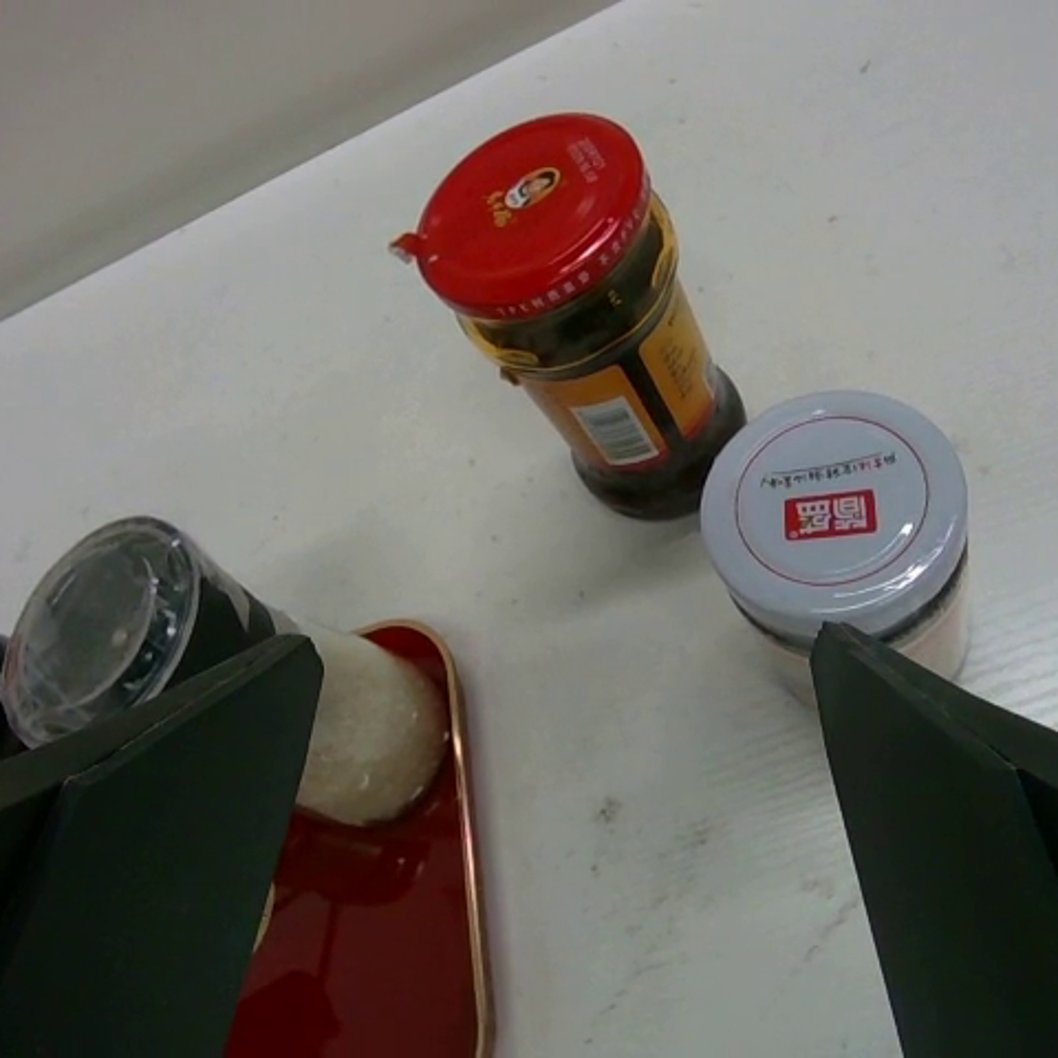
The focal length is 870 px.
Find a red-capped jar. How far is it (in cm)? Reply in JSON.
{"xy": [547, 241], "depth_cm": 21.6}
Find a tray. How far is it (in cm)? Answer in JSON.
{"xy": [371, 968], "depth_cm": 29.0}
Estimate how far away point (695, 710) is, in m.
0.29
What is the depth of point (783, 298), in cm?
35.2
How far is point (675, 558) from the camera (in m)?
0.32
